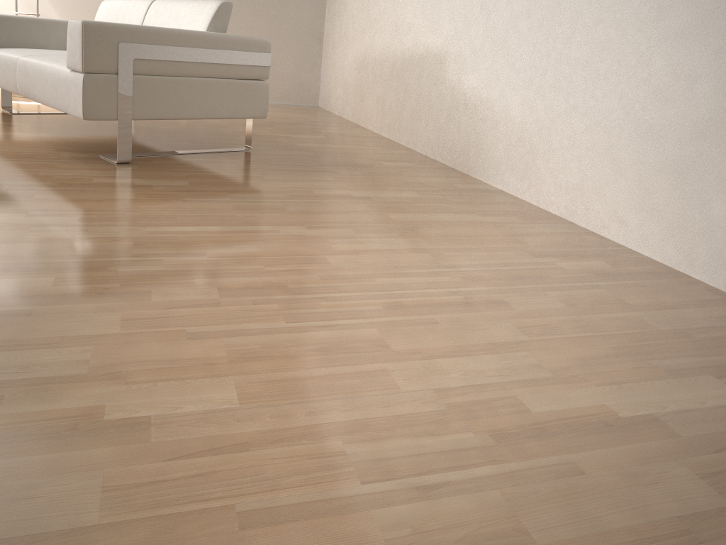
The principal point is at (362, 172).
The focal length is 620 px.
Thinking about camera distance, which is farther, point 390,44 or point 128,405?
point 390,44

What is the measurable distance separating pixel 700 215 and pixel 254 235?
1292 mm

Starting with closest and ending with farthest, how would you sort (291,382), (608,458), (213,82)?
(608,458) < (291,382) < (213,82)

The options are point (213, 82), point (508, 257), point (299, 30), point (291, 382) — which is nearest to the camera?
point (291, 382)

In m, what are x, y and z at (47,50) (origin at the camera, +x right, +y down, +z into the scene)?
(-1.75, -0.68, 3.45)

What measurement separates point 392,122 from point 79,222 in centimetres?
255

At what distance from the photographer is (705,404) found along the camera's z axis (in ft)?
3.62

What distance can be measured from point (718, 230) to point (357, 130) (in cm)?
289

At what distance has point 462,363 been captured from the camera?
1169mm

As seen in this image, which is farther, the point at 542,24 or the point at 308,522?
the point at 542,24

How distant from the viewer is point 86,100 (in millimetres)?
2469

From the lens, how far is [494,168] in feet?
9.39

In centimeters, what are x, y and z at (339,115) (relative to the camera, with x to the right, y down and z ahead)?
(-19, -49, 523)

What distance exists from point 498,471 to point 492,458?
0.10 feet

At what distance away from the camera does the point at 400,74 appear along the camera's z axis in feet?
13.0

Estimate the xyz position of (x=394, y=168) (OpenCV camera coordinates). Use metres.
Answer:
(0.16, -0.02, 3.08)

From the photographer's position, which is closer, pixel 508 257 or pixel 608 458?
pixel 608 458

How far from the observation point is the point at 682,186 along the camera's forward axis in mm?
1851

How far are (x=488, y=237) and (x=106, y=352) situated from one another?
50.2 inches

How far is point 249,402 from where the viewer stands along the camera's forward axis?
0.98 meters

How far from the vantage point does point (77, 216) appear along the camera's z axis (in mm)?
1856

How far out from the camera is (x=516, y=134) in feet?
8.85

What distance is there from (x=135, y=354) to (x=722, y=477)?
95 centimetres
